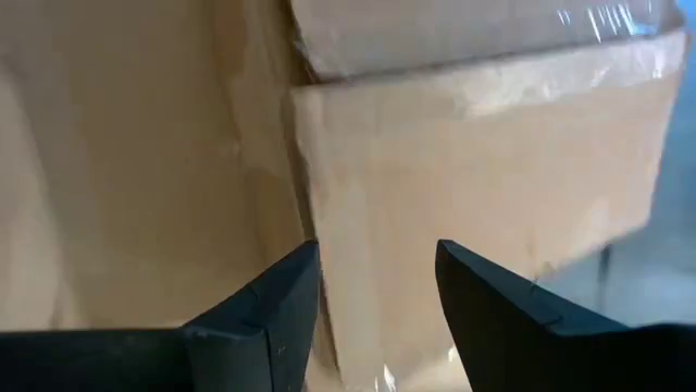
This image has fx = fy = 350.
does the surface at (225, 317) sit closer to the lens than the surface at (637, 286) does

Yes.

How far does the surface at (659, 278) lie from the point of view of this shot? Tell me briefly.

Roughly 2.044 m from the viewpoint.

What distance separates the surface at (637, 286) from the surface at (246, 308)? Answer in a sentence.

The distance is about 2.576 m.

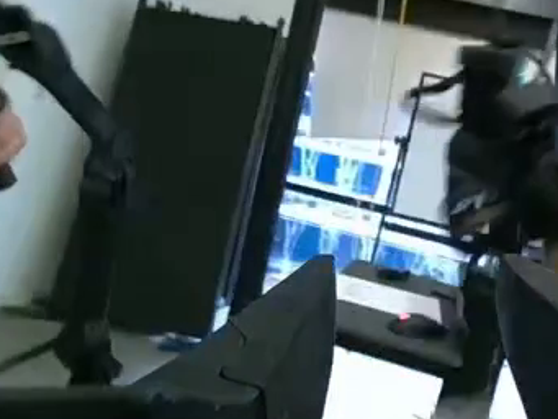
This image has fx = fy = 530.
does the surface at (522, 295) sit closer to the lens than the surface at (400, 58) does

Yes.

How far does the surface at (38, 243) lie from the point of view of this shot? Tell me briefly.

Roughly 3.414 m from the viewpoint.

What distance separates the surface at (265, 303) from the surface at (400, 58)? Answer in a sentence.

The distance is about 3.366 m.

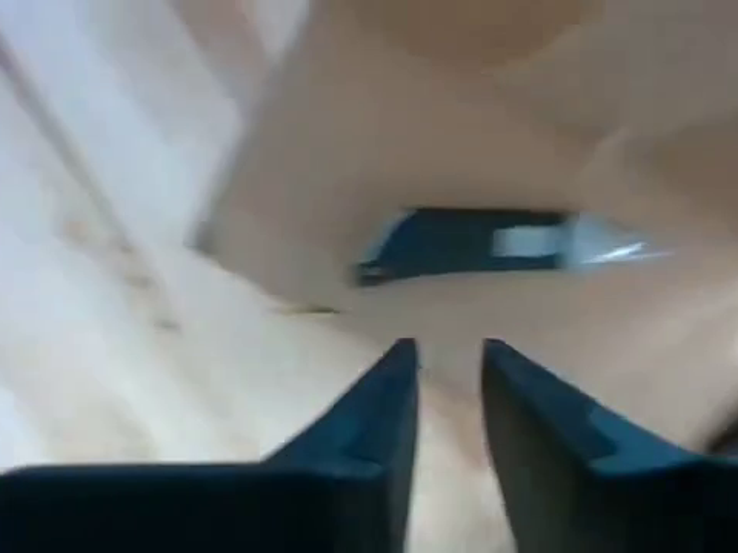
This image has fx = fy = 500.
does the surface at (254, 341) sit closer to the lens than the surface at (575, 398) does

No.

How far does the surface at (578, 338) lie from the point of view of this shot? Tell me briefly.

Roughly 0.272 m from the viewpoint.

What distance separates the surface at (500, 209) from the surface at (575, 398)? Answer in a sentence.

The distance is about 0.204 m.

